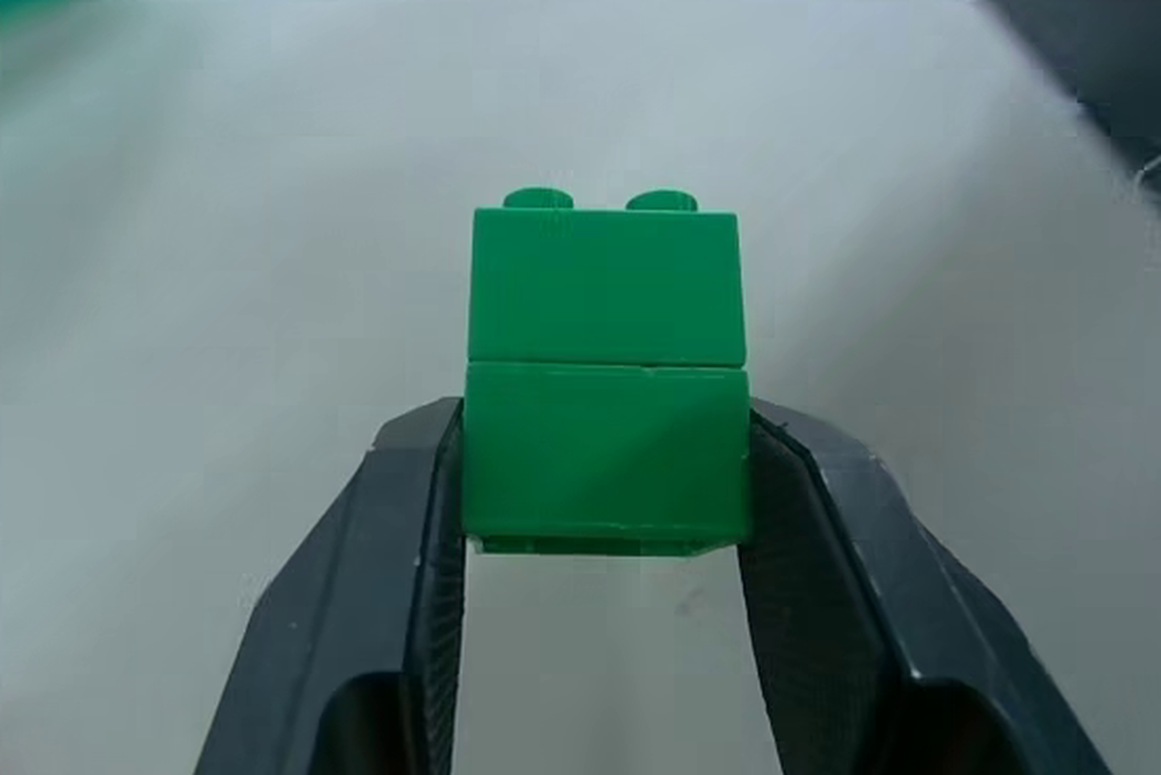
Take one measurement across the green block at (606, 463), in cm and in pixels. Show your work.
Actual size ≈ 2.1 cm
Endpoints: (604, 553), (609, 366)
Size in pixels = √((609 − 604)² + (553 − 366)²) = 187 px
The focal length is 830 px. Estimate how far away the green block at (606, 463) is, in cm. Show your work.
Depth = focal length × actual size / size in pixels = 830 × 2.1 / 187 = 9.3 cm
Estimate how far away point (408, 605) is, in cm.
6.3
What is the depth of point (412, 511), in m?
0.070
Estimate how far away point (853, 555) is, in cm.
6.5
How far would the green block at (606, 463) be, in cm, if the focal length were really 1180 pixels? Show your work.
Depth = focal length × actual size / size in pixels = 1180 × 2.1 / 187 = 13.3 cm
